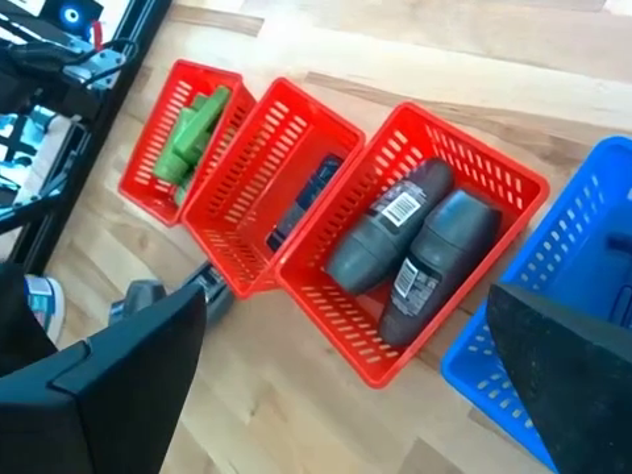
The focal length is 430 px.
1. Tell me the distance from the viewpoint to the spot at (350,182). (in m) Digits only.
0.297
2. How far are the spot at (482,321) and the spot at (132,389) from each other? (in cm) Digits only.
20.2
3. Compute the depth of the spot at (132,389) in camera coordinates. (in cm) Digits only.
7.1
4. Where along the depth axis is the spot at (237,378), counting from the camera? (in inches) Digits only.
14.9
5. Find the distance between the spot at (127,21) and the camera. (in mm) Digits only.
603
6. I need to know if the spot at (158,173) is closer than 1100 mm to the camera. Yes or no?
Yes.
